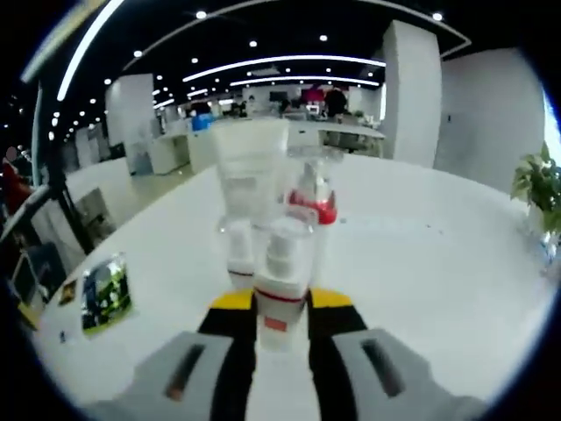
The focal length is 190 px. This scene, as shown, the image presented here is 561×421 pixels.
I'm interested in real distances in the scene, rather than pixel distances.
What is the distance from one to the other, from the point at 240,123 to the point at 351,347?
141 millimetres

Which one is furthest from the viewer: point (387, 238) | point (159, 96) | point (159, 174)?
point (159, 96)

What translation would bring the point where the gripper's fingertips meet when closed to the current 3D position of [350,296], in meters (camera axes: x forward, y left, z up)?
(0.063, -0.071, -0.049)

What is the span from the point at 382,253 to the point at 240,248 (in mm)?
223

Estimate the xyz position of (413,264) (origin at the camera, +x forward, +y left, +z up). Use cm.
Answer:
(21.7, -20.1, -8.5)

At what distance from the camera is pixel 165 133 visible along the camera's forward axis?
278.4 centimetres

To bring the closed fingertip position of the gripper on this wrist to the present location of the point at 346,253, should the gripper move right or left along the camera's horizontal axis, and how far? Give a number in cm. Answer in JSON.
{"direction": "right", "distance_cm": 8.5}

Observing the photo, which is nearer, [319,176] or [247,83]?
[319,176]

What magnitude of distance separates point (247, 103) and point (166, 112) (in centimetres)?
235.5

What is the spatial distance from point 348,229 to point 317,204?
8.12 inches

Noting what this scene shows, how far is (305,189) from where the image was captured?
0.417 feet

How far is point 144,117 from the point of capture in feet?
9.07

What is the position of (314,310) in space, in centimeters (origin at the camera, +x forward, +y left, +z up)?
(8.0, -1.6, -5.1)

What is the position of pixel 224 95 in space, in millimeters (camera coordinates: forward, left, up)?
(4417, 1637, 3281)

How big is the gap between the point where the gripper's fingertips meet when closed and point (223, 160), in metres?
0.11

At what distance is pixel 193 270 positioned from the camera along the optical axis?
0.755 feet

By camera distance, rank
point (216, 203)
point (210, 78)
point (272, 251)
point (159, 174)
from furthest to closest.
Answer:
point (210, 78) → point (159, 174) → point (216, 203) → point (272, 251)

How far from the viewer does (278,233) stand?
0.257 ft

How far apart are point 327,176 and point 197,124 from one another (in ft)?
9.48

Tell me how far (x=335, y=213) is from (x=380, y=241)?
0.651 ft

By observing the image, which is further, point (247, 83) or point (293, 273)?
point (247, 83)

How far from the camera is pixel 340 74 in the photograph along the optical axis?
4041 millimetres

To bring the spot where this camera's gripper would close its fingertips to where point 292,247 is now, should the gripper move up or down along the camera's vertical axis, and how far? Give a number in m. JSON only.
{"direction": "up", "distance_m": 0.038}

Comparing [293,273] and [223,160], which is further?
[223,160]

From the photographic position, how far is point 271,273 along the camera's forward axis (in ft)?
0.28

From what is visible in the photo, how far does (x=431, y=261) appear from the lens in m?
0.21

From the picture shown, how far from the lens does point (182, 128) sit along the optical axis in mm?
2610
